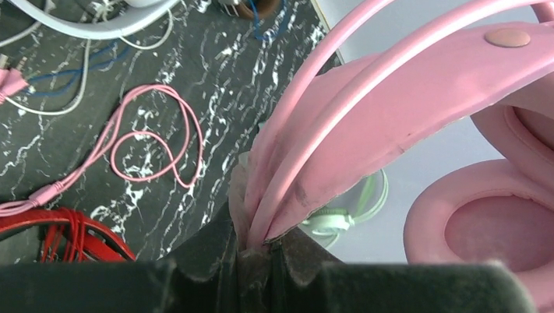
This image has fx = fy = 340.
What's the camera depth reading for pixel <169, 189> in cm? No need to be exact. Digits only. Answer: 49
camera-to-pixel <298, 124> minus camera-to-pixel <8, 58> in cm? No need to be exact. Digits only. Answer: -18
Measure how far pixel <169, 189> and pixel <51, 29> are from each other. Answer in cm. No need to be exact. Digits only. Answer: 25
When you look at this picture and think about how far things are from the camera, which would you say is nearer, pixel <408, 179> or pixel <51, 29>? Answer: pixel <51, 29>
